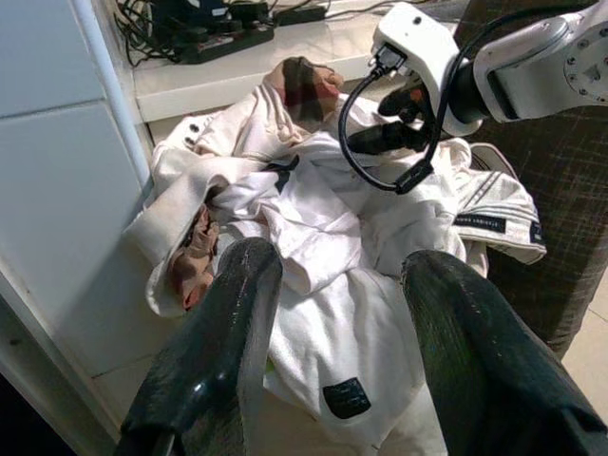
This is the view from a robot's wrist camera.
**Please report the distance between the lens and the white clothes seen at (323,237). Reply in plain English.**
That's 30.9 centimeters.

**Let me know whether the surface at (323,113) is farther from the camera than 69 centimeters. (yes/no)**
no

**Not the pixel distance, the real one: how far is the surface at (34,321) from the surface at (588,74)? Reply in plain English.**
About 48.4 centimeters apart.

